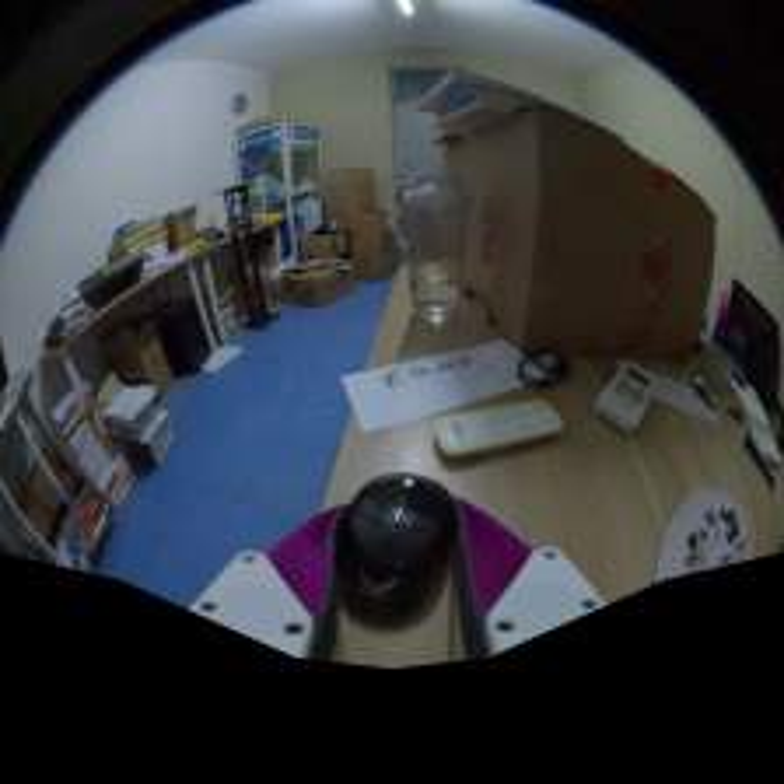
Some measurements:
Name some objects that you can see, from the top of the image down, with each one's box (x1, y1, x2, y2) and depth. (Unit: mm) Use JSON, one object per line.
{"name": "large brown cardboard box", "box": [322, 168, 374, 228], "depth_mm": 2547}
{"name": "clear glass pitcher", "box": [402, 175, 469, 326], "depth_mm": 337}
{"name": "cardboard box", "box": [164, 206, 200, 252], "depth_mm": 1552}
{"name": "cardboard box", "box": [350, 231, 399, 280], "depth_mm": 2827}
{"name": "cardboard box", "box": [298, 231, 350, 259], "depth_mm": 2688}
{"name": "cardboard box", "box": [284, 270, 354, 308], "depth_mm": 2344}
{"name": "white paper sheet", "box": [343, 340, 522, 430], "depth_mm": 315}
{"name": "white air conditioner remote", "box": [595, 368, 651, 434], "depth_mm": 259}
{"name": "white remote control", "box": [434, 399, 564, 458], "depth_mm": 244}

